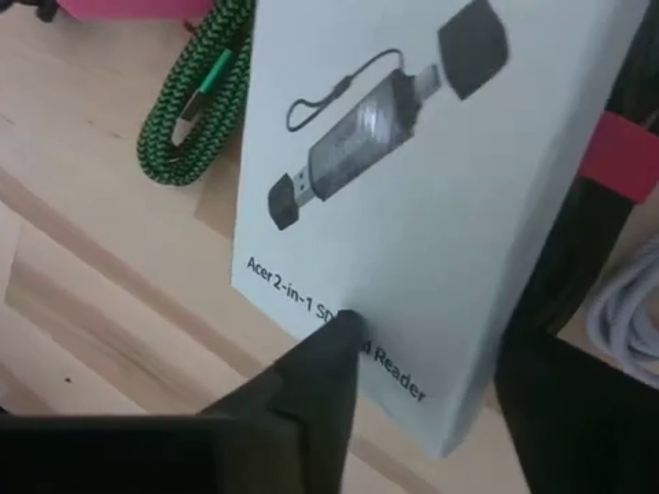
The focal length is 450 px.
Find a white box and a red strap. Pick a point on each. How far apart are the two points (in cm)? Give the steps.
White box: at (398, 214), depth ~ 8.8 cm
Red strap: at (630, 157), depth ~ 9.2 cm
Gap in the image plane ~ 5.0 cm
Depth gap = 9.2 - 8.8 = 0.4 cm
Distance = sqrt(gap in the image plane**2 + depth gap**2) = sqrt(5.0**2 + 0.4**2) = 5.0 cm
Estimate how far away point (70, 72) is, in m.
0.163
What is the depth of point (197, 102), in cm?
13.3
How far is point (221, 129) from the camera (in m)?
0.136
